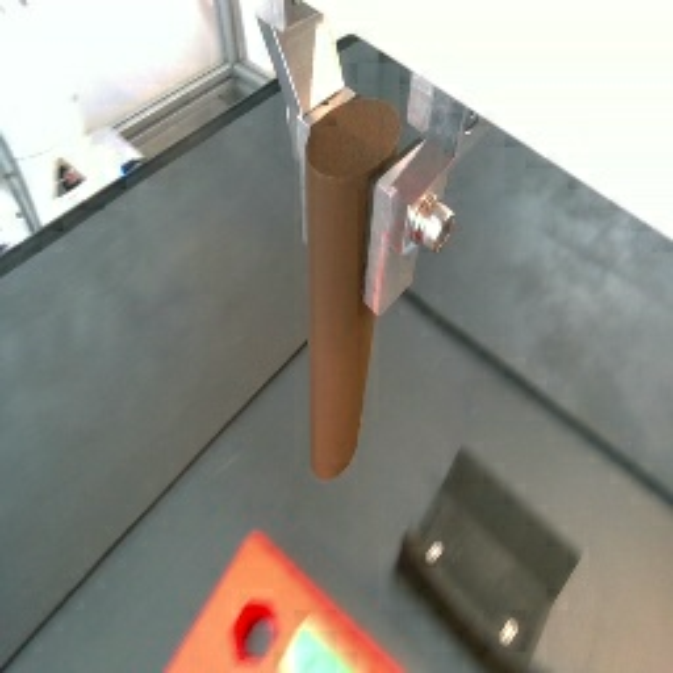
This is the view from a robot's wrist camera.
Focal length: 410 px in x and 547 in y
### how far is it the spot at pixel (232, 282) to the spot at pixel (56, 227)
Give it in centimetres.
17.1

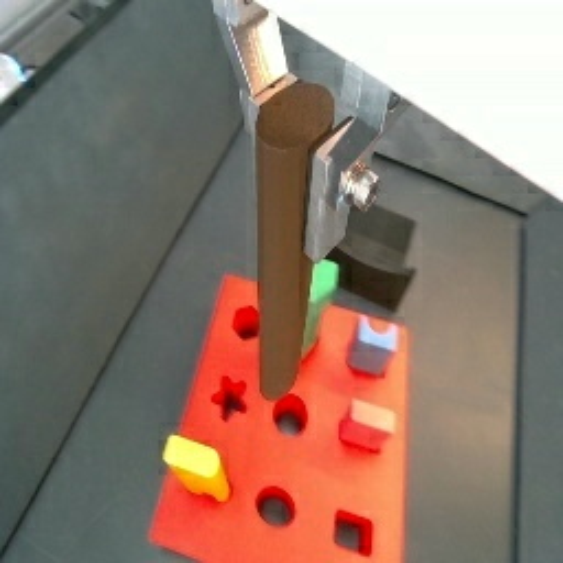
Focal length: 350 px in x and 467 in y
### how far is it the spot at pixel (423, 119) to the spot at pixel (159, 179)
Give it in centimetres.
43.7

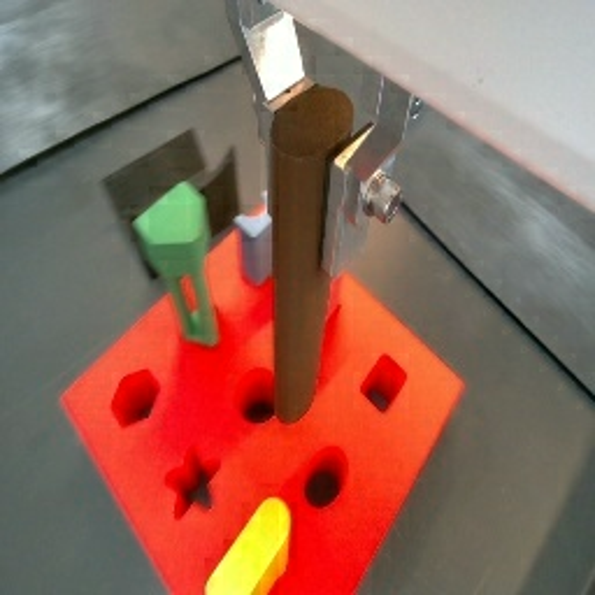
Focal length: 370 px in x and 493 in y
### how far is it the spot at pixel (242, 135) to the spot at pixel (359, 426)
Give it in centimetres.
35.4

